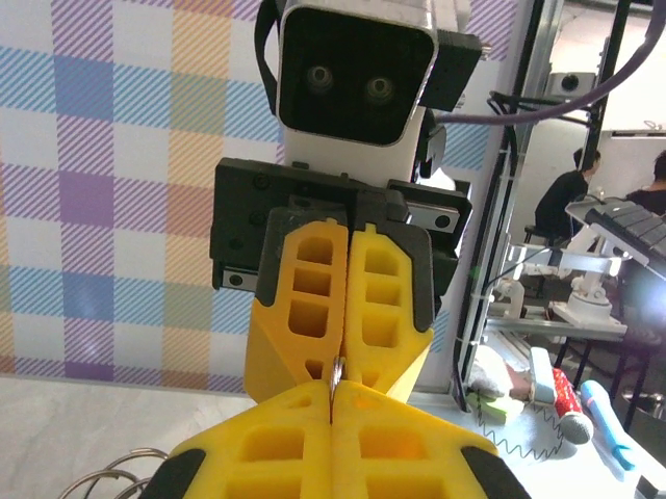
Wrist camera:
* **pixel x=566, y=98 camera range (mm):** 659
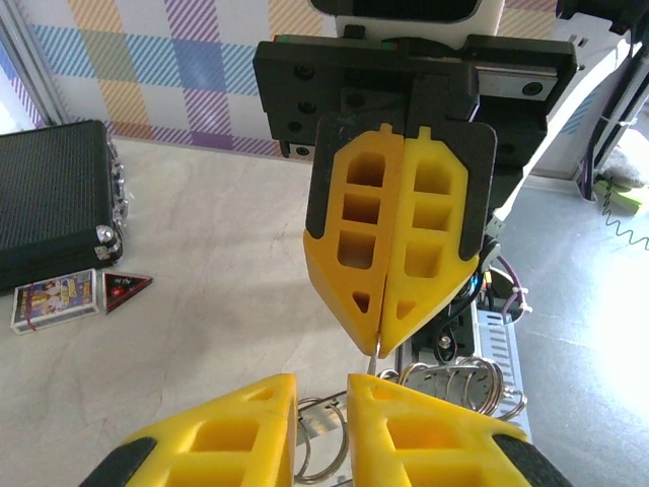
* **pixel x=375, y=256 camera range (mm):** 111
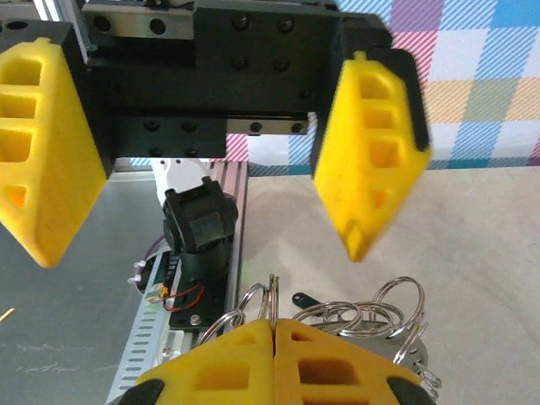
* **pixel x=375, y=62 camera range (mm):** 118
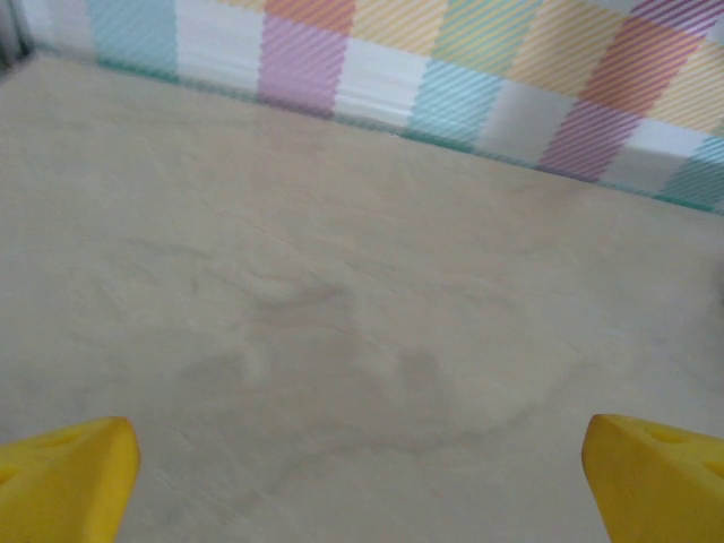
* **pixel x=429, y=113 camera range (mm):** 509
